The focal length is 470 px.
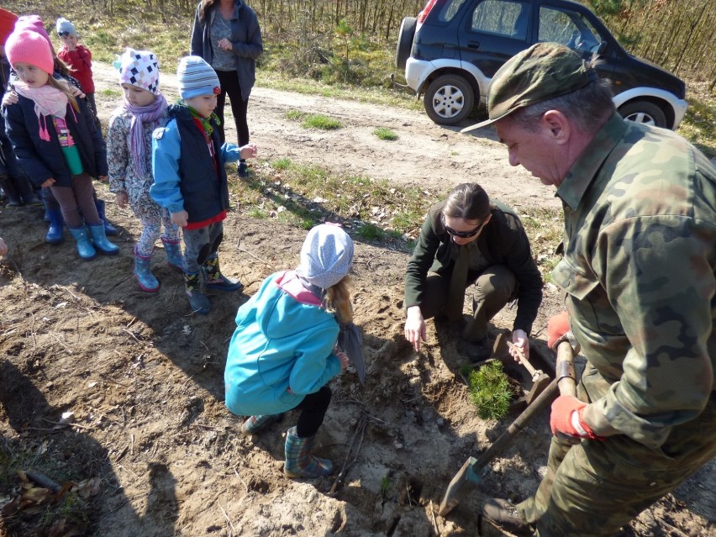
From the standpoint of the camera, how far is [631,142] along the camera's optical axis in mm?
1504

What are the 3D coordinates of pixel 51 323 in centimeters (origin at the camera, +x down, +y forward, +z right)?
(44, 376, -247)

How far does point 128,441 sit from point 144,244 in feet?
5.15

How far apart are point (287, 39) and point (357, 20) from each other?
247cm

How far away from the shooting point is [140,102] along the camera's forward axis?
336 cm

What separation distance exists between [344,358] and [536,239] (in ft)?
11.9

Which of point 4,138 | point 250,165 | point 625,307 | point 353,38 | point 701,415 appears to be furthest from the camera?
point 353,38

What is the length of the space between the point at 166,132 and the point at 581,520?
10.6 ft

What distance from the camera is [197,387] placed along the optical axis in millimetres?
3342

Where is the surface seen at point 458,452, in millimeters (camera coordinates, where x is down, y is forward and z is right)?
(1191, 3018, 650)

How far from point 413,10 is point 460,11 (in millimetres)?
6669

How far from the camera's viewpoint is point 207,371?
3.46m

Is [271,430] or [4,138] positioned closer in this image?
[271,430]

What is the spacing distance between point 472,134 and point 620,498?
721 cm

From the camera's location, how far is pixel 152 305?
3.94 meters

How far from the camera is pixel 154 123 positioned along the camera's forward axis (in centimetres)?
347

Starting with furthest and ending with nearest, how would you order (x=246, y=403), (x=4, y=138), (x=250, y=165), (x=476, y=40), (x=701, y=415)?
(x=476, y=40) > (x=250, y=165) > (x=4, y=138) > (x=246, y=403) > (x=701, y=415)

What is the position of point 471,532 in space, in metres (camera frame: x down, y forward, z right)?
(1.52, 2.69, 0.66)

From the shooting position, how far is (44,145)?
12.5 feet

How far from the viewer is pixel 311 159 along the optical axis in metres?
6.97

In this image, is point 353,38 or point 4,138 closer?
point 4,138

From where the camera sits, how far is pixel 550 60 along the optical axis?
155cm

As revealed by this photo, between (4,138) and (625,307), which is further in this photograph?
(4,138)
